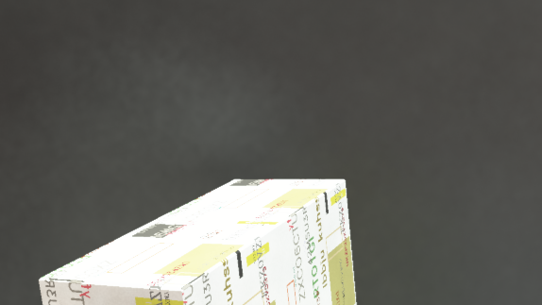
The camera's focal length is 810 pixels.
How far from the camera would you say the spot at pixel (398, 239) is? No need to be exact. About 0.50m.
I'd like the distance from the camera to the spot at pixel (288, 234). No need to be exact. About 0.36m.
How far off is the spot at pixel (368, 304) from whoever took this picture? No need to be exact. About 0.51m.
